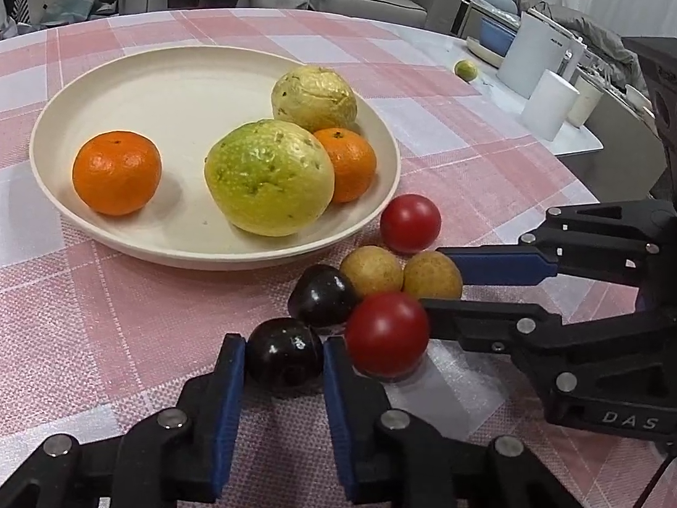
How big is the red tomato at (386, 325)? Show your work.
Real span: about 3.1 cm
Opposite edges: (386, 292), (386, 378)
Apparent span = 378 - 292 = 86 px
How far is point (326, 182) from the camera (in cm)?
14.5
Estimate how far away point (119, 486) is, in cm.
5.6
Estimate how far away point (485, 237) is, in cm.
20.7
